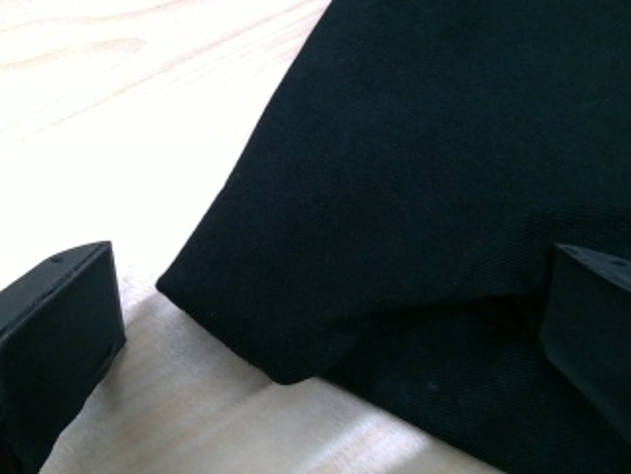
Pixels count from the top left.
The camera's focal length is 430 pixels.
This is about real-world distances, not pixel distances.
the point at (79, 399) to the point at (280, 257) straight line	4.7 centimeters
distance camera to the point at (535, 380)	9.4 centimeters
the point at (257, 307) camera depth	9.1 centimeters
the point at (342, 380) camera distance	9.4 centimeters
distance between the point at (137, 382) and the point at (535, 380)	9.0 centimeters
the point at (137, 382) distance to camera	10.0 centimeters
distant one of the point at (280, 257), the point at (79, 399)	the point at (280, 257)
